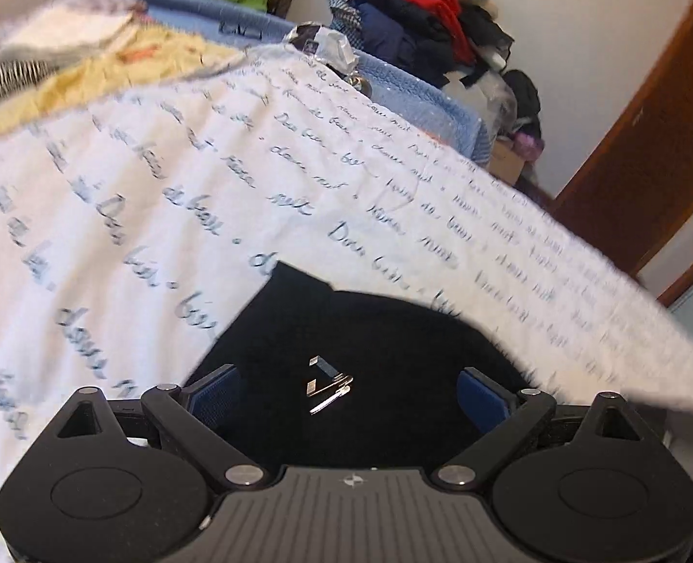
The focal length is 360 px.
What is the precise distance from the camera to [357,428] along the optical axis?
0.196m

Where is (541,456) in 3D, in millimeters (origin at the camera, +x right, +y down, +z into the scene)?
(40, 36, 61)

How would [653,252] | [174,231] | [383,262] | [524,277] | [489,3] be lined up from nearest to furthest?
[174,231] < [383,262] < [524,277] < [489,3] < [653,252]

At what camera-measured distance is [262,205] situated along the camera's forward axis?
0.971ft

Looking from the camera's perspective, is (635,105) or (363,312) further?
(635,105)

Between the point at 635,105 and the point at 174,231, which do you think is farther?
the point at 635,105

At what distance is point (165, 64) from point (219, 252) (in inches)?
17.50

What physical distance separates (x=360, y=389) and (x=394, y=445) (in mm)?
40

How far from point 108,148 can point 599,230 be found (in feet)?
8.461

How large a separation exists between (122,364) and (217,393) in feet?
0.353

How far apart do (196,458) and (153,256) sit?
0.199 metres

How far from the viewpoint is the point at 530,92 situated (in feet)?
5.340

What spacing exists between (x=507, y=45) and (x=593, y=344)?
6.150 feet

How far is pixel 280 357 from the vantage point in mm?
207

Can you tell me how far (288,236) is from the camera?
0.938 feet

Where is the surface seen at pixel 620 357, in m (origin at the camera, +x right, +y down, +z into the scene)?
(0.361, 0.099, 0.368)

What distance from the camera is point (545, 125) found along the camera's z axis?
1828 millimetres

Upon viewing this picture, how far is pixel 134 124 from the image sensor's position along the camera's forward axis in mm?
285

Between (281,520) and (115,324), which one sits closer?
(281,520)

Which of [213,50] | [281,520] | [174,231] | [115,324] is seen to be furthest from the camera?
[213,50]

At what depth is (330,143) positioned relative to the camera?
406mm

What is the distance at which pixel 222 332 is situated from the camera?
0.208 meters

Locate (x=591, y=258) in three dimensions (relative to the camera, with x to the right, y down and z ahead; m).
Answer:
(0.411, -0.040, 0.505)
